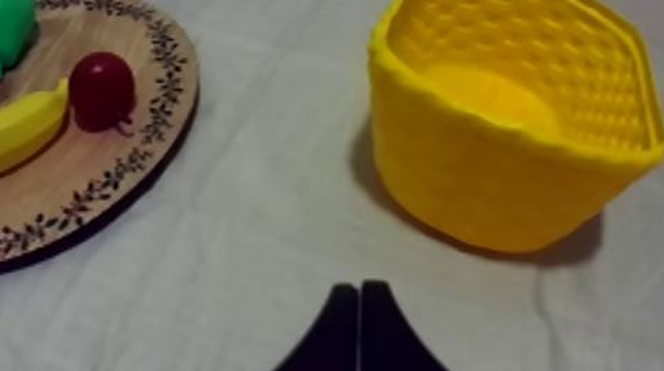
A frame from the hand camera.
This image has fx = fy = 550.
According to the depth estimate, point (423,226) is 0.340 m from the camera.
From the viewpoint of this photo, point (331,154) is 0.372 m away.
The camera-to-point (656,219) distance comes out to 0.375 m.
